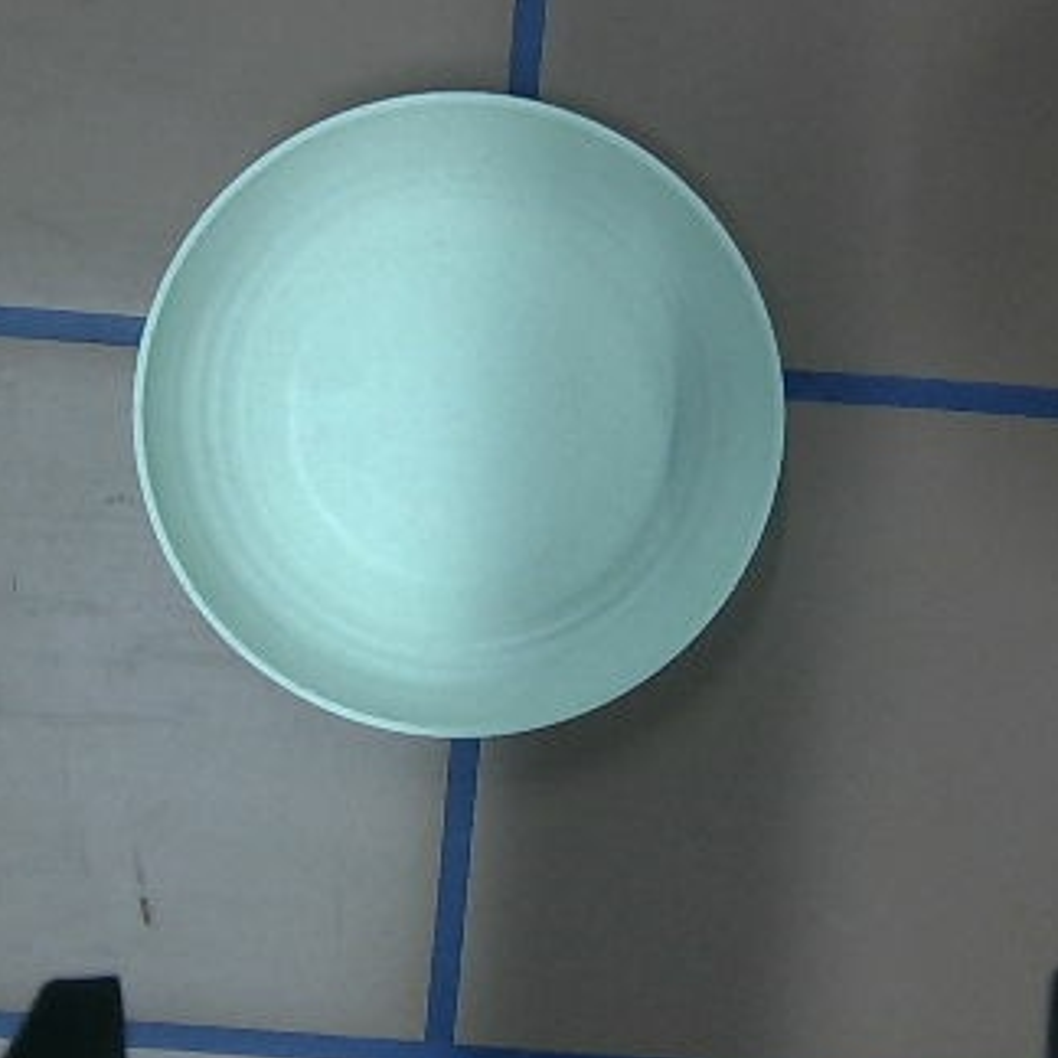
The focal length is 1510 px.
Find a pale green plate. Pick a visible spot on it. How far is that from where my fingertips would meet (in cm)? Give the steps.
Where the fingertips would meet: at (576, 1008), depth ≈ 16.0 cm
Pale green plate: at (462, 380), depth ≈ 48.5 cm
Forward = object depth - fingertip depth = 48.5 - 16.0 = 32.5 cm
Right of the fingertips ≈ -1.3 cm
Down from the fingertips ≈ -8.3 cm
Distance = sqrt(forward^2 + right^2 + down^2) = sqrt(32.5^2 + (-1.3)^2 + (-8.3)^2) = 33.6 cm
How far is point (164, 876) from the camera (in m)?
0.510
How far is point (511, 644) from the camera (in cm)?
49.1
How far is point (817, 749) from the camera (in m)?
0.504
